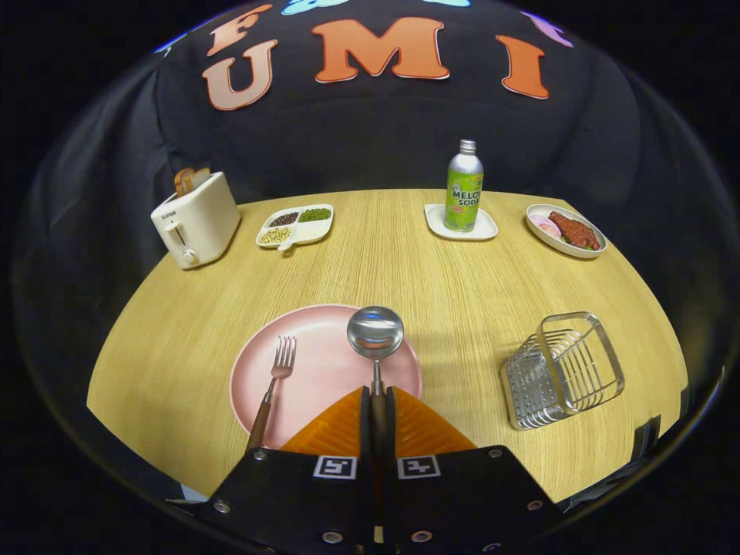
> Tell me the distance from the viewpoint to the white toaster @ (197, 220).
around 37.9 cm
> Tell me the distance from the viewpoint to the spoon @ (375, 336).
around 16.3 cm
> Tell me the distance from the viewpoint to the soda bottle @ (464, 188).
around 37.8 cm
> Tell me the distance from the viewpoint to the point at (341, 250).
around 44.3 cm
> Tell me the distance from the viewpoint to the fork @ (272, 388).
around 22.2 cm
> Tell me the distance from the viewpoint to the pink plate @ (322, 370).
around 25.6 cm
